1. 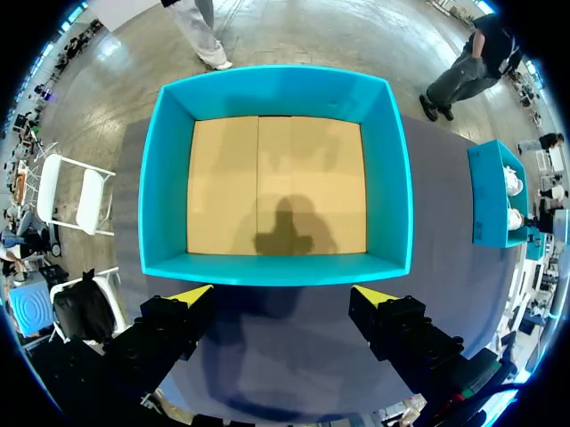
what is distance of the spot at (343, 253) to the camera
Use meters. ~0.338 m
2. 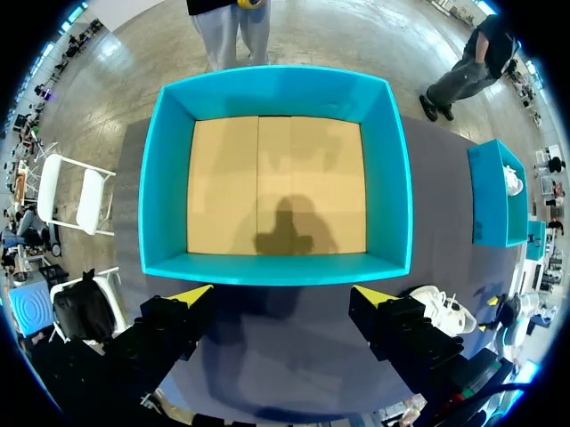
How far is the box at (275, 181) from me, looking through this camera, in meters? ~0.342 m
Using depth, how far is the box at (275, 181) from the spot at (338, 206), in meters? ~0.126 m
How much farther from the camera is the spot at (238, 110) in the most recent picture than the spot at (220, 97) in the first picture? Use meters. 0.050 m
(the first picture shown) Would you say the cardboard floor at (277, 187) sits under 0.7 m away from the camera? Yes
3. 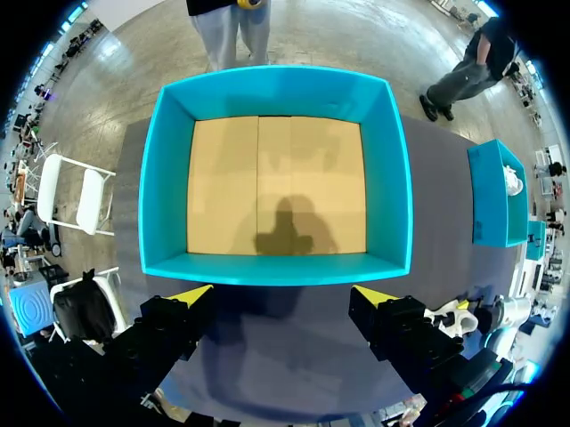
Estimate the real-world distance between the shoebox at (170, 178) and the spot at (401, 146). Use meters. ~0.365 m
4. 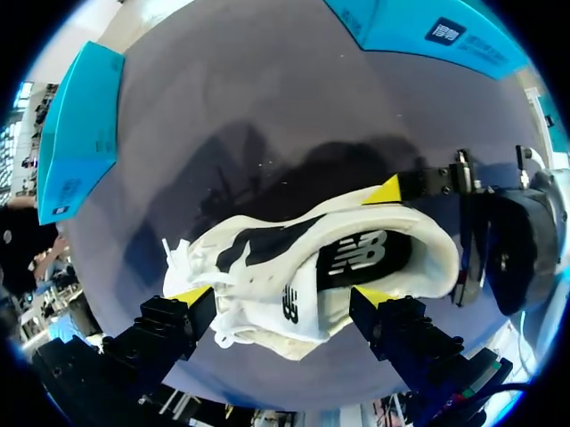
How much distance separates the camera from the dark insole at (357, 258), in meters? ~0.156 m
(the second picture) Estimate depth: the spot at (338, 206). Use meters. ~0.342 m
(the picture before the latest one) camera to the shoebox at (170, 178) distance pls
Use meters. ~0.278 m
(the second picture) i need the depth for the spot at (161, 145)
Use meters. ~0.238 m
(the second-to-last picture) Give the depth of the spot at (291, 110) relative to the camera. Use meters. ~0.323 m
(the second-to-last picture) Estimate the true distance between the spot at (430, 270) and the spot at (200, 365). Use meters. ~0.632 m
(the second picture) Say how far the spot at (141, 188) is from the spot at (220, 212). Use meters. ~0.159 m
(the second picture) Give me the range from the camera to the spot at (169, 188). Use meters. ~0.274 m
